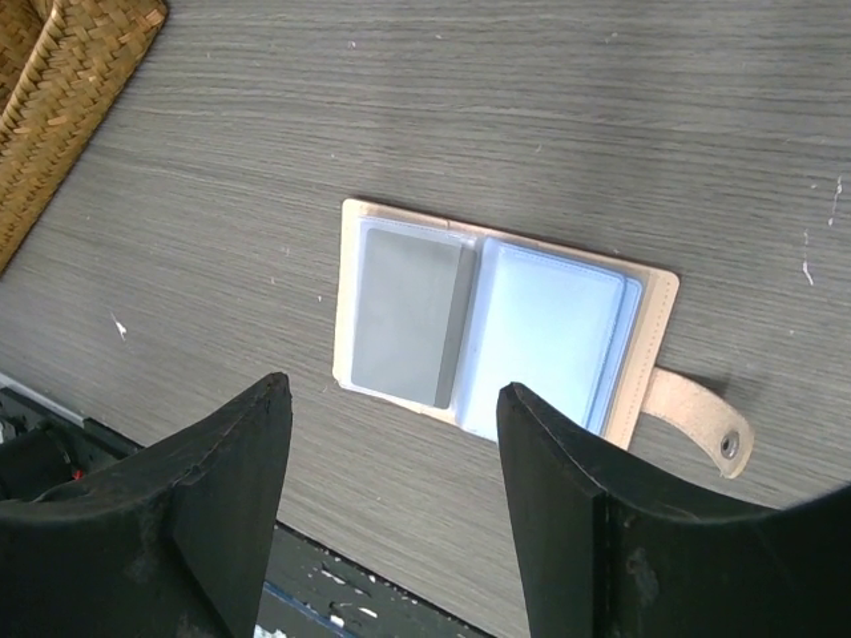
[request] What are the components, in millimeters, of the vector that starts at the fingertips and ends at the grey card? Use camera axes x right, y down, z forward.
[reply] (8, -38, 123)
